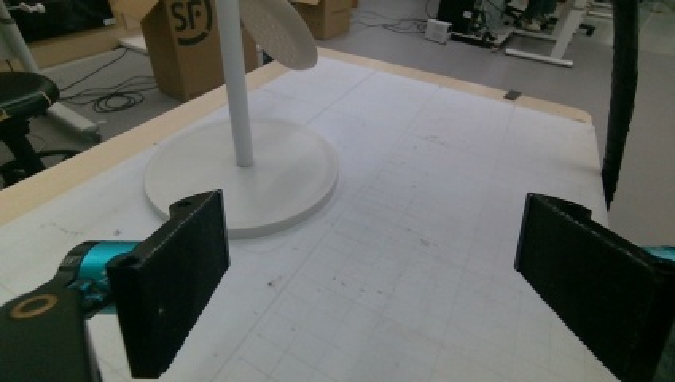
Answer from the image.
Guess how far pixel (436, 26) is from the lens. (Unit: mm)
2913
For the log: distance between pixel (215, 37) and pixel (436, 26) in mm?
1969
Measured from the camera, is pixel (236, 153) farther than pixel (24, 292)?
Yep.
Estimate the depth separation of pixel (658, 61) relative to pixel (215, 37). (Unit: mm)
1306
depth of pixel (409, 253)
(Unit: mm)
316
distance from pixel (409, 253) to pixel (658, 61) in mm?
4081
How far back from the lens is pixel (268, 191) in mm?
353
